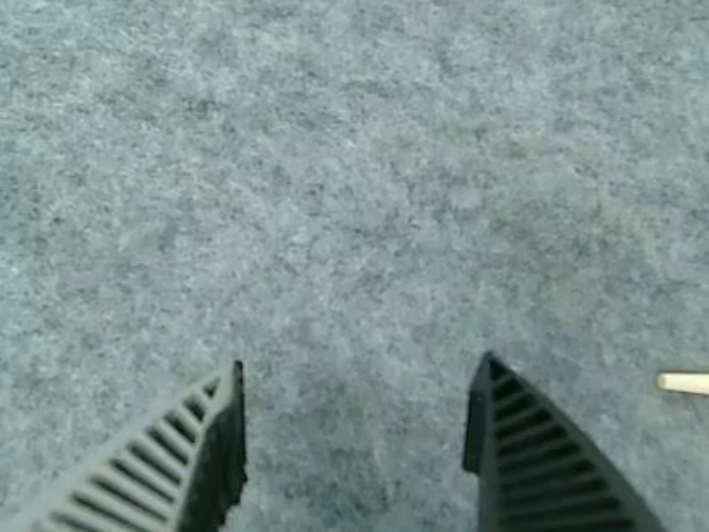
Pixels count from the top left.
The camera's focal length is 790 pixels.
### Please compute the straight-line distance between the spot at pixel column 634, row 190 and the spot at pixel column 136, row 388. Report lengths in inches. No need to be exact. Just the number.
5

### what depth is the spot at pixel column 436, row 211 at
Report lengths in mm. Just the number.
183

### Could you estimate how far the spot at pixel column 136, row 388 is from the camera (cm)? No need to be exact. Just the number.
16

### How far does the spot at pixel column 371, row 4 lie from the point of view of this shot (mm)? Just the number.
197

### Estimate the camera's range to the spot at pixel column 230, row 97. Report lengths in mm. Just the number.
184

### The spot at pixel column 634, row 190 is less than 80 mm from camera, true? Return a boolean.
False

